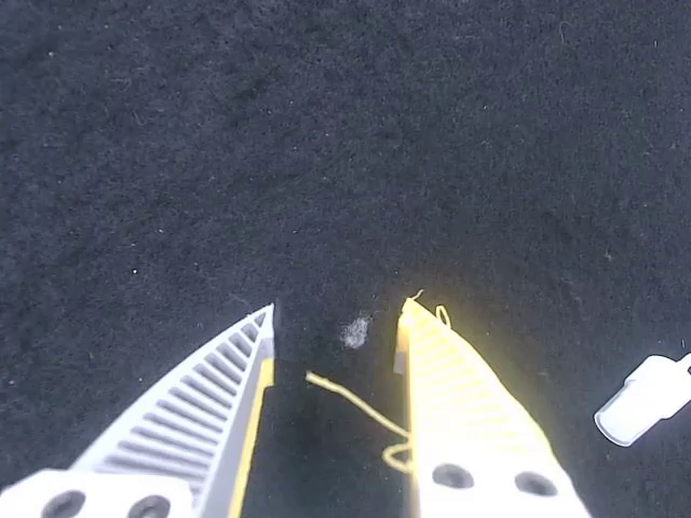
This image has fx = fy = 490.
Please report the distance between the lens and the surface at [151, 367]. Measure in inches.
5.9 inches

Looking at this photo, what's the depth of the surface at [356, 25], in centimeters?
18.6 centimeters

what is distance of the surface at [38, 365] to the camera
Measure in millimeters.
140 millimeters

